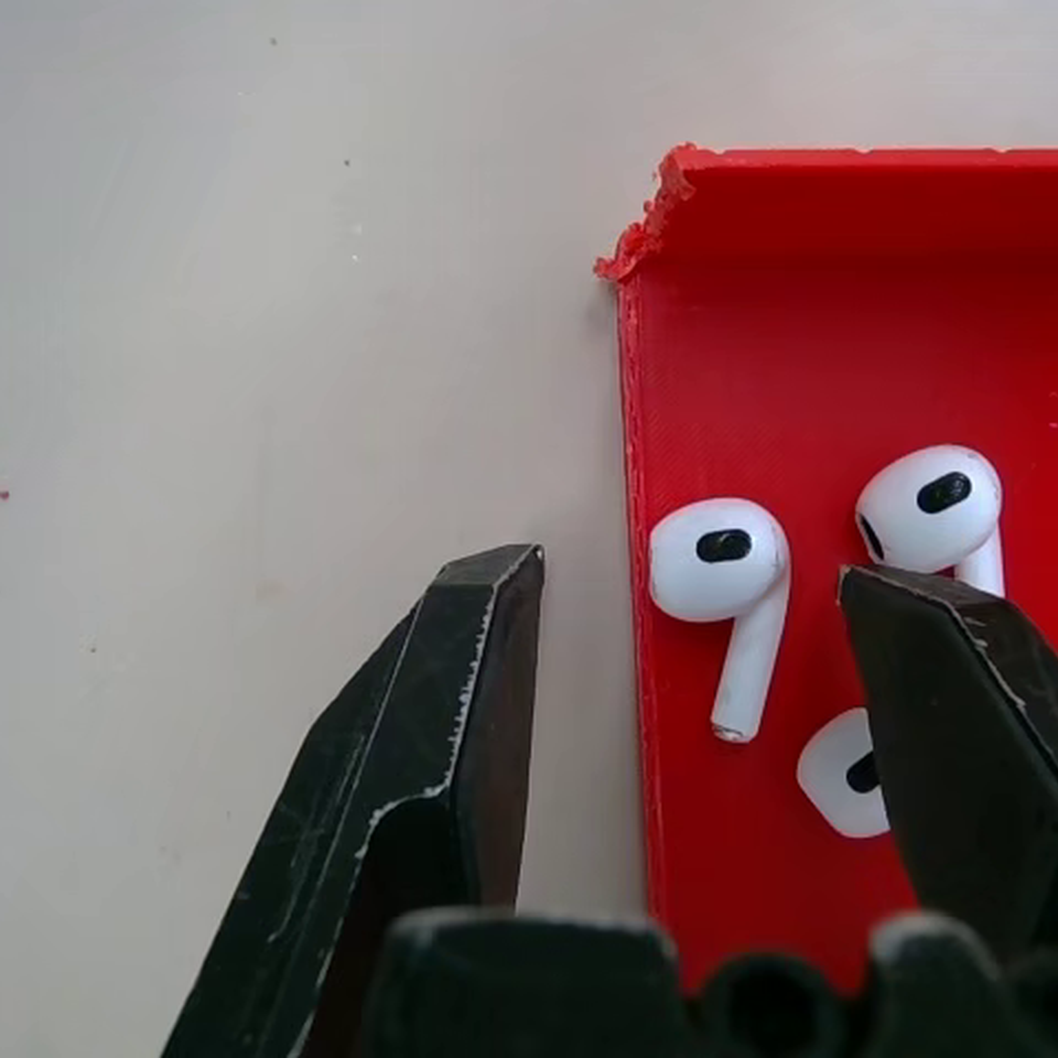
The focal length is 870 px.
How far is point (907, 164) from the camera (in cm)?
8.3
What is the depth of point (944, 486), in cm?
10.2
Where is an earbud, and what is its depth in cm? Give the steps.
Position in the image: (931, 508)
Opposite edges: (858, 520), (997, 520)
Apparent size = 997 - 858 = 139 px
Physical size ≈ 1.6 cm
Depth = focal length · physical size / apparent size = 870 · 1.6 / 139 = 10.0 cm
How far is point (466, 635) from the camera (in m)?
0.074
